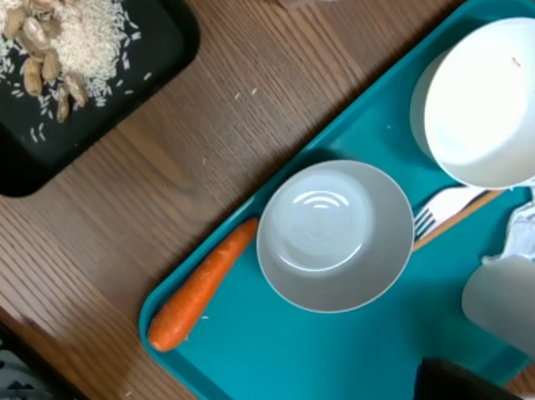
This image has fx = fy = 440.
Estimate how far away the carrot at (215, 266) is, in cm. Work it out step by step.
True span ≈ 13.3 cm
Opposite edges: (154, 348), (251, 219)
Span in pixels = √((251 - 154)² + (348 - 219)²) = 161 px
Distance from the camera = focal length × true span / span in pixels = 440 × 13.3 / 161 = 36.3 cm
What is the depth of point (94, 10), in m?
0.315
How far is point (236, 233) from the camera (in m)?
0.361
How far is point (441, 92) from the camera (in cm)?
34.5
